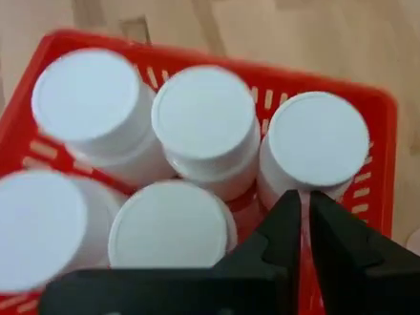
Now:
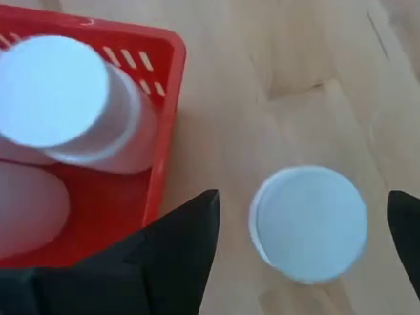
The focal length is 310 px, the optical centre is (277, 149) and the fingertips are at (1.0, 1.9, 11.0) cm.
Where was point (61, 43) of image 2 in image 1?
[329, 101]
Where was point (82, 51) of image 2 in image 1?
[345, 107]
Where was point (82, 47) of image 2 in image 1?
[345, 104]
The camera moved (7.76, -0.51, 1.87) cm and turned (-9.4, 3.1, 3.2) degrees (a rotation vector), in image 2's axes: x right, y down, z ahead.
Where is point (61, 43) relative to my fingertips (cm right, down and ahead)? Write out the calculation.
Same point in image 1: (329, 101)
Lens distortion: small
With the camera's turn undone = (329, 101) rotated by (9.4, -3.1, -3.2) degrees = (309, 45)
Disparity in x = 309 - 61 = 248 px
Pixels from centre = 309 - 277 = 32 px
Depth = (focal length * move right - pixels from centre * move ahead) / disparity = (310 * 7.76 - 32 * 1.87) / 248 = (2405.6 - 59.84) / 248 = 2345.76 / 248 = 9.5 cm
Right of the camera = (x - centre x) * depth / focal length = (61 - 277) * 9.5 / 310 = -6.6 cm
Down from the camera = (y - centre y) * depth / focal length = (43 - 149) * 9.5 / 310 = -3.2 cm
From the fingertips = (right, down, depth) - fingertips = (-6.6, -3.2, 9.5) - (1.0, 1.9, 11.0) = (-7.6, -5.1, -1.5) cm
Is that point where the fingertips would close? no
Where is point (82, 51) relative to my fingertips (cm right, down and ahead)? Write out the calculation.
Same point in image 1: (345, 107)
Lens distortion: small
With the camera's turn undone = (345, 107) rotated by (9.4, -3.1, -3.2) degrees = (326, 51)
Disparity in x = 326 - 82 = 244 px
Pixels from centre = 326 - 277 = 49 px
Depth = (focal length * move right - pixels from centre * move ahead) / disparity = (310 * 7.76 - 49 * 1.87) / 244 = (2405.6 - 91.63) / 244 = 2313.97 / 244 = 9.5 cm
Right of the camera ≈ -6.1 cm
Down from the camera ≈ -3.1 cm
From the fingertips = (right, down, depth) - fingertips = (-6.1, -3.1, 9.5) - (1.0, 1.9, 11.0) = (-7.1, -5.0, -1.5) cm
Is that point where the fingertips would close? no
